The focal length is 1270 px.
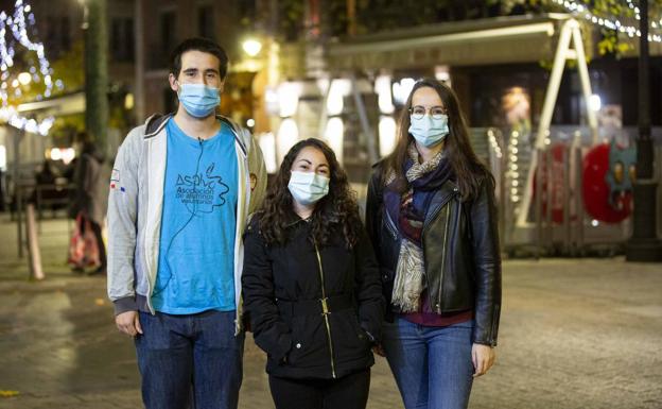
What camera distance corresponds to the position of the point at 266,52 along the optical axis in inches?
1438

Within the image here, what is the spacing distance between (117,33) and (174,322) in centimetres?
5580

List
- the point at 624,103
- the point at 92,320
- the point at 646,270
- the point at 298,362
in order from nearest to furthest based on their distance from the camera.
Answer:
the point at 298,362 → the point at 92,320 → the point at 646,270 → the point at 624,103

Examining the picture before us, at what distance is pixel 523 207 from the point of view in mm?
17328

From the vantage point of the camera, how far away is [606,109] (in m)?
26.4

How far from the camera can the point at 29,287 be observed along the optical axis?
1530cm

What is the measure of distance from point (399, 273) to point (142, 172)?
1.09 meters

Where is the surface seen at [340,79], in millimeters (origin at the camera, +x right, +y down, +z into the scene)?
(158, -2196, 22359)

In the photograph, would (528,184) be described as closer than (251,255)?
No

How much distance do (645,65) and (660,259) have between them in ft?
8.08

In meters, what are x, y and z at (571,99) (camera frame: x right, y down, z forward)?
(5.42, -2.37, 28.73)

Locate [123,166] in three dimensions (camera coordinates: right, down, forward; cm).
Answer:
(-83, -15, 507)

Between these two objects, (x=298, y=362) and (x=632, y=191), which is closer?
(x=298, y=362)

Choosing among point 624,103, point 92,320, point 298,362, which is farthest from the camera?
point 624,103

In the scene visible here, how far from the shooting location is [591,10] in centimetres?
1484

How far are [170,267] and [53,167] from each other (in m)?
31.0

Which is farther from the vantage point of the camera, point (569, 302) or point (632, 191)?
point (632, 191)

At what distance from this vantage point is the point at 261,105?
3688 centimetres

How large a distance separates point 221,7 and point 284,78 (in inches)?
628

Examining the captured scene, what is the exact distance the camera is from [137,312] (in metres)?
5.02

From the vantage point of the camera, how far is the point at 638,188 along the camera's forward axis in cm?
1647

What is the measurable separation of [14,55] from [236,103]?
380 inches

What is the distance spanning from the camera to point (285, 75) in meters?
34.7
